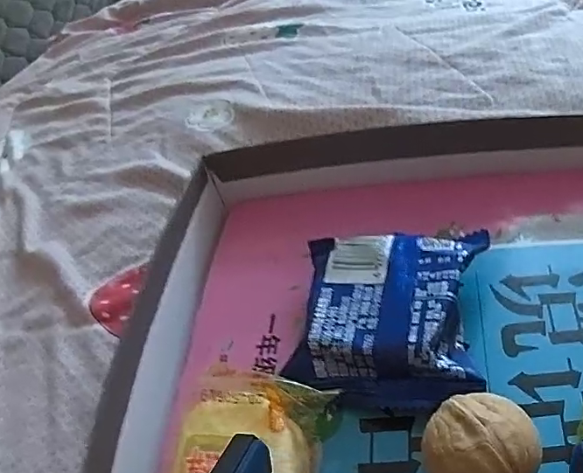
Compared to the surface at (516, 384), how much farther from the lens is the surface at (120, 106)? Answer: 0.256 metres
Hey, which is nearer the camera, the surface at (3, 211) or the surface at (415, 230)? Answer: the surface at (415, 230)
How far into the scene is the surface at (501, 189), counting from the camera? Answer: 0.235 metres
In three-dimensional space, how far apart are the surface at (120, 106) and the surface at (300, 150)? Answer: 0.225 metres
Judging from the image, how far is the surface at (415, 230) from the surface at (480, 210)? Answer: 0.031 metres
Does the surface at (300, 150) fall at a range of less than 0.2 metres from the camera? (Y/N) Answer: N
What depth would a depth sensor at the camera report for the surface at (480, 210)? Answer: 0.229 metres
